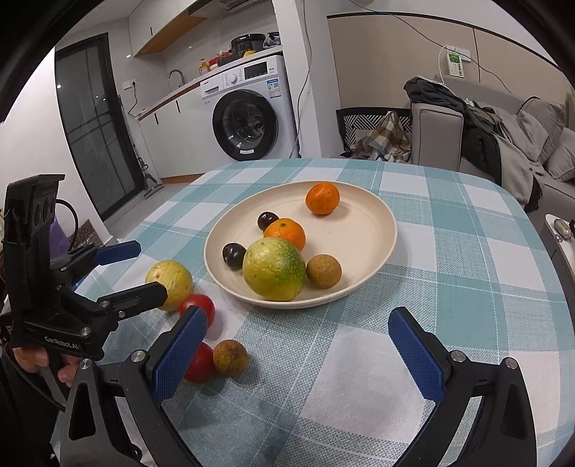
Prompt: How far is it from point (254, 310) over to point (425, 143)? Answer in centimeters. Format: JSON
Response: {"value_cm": 86.8}

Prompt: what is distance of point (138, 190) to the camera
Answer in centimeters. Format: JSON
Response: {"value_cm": 189.6}

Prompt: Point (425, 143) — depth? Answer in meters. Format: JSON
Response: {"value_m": 0.683}

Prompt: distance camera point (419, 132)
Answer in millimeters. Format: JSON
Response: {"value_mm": 675}

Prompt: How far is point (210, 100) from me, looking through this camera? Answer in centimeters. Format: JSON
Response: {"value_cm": 110.6}

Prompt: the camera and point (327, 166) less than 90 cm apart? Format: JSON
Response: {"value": true}

